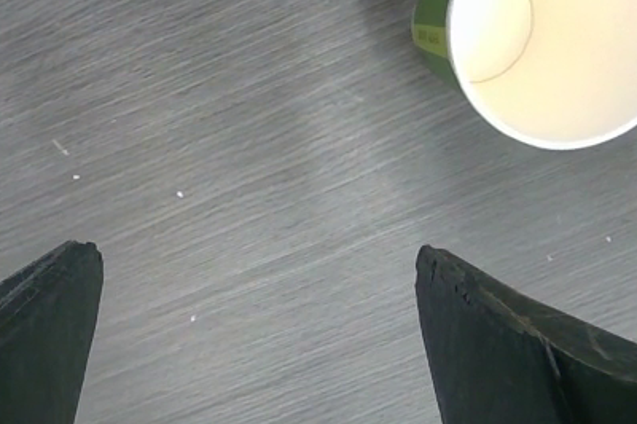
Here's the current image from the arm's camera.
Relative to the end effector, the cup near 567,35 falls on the right.
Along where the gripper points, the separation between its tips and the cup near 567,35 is 150 millimetres.
